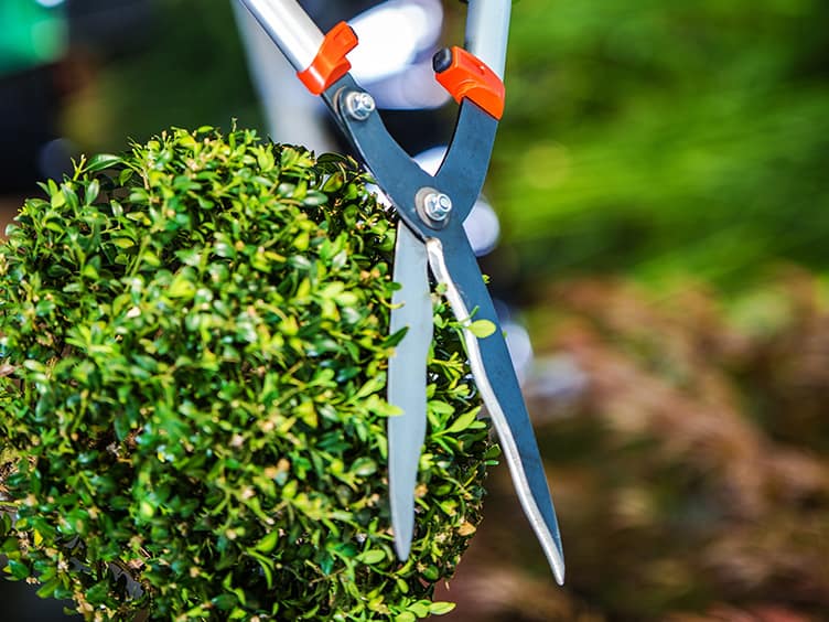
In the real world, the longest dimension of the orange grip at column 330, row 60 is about forty-six millimetres.
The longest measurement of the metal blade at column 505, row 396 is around two hundred twenty-four millimetres.
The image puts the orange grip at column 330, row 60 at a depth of eight hundred twenty-three millimetres.
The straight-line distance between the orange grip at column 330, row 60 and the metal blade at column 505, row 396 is two hundred thirty-one millimetres.
